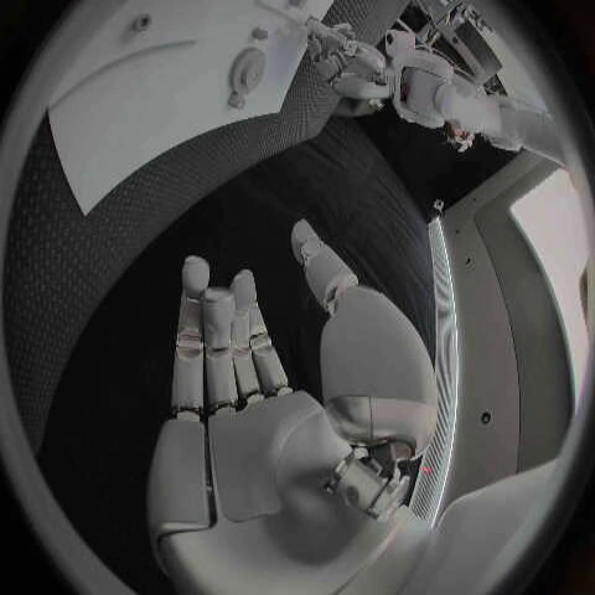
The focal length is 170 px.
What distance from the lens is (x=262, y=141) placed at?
34.1 centimetres

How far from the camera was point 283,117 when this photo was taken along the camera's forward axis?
32.9cm

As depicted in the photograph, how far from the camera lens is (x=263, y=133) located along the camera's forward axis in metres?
0.317

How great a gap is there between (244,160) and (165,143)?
9.14 inches

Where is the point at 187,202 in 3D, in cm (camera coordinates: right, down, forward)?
(-19.8, -14.2, 26.0)

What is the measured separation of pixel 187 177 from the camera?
22.0 centimetres

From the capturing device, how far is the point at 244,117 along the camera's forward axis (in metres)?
0.223

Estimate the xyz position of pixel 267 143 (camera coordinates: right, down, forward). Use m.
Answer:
(-0.067, -0.322, 0.365)

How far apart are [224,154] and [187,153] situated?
96 mm

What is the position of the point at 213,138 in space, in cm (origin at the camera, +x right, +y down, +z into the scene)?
(-12.9, -20.8, 20.8)

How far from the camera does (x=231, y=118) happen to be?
0.202m

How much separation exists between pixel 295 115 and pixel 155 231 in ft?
1.409

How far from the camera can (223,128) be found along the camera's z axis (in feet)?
0.686

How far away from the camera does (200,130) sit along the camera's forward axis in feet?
0.562

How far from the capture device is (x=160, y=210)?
0.206m
